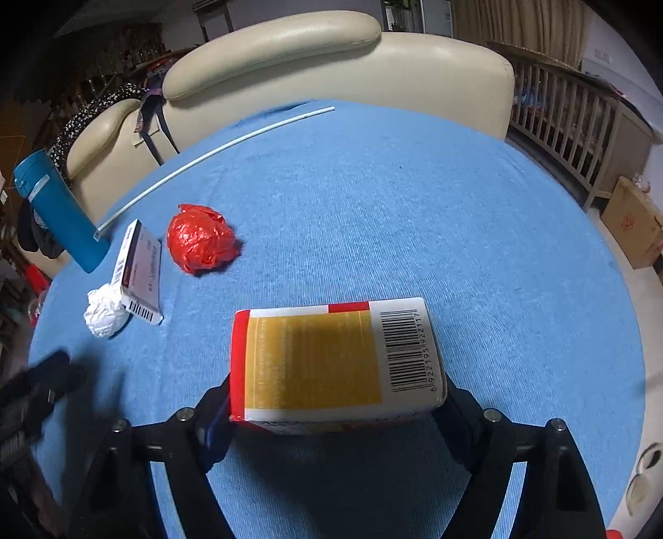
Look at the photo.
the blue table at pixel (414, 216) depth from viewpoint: 20 centimeters
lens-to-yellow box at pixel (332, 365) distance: 9 centimeters
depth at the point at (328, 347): 9 centimeters
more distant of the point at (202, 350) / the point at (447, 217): the point at (447, 217)
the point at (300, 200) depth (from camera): 24 centimeters
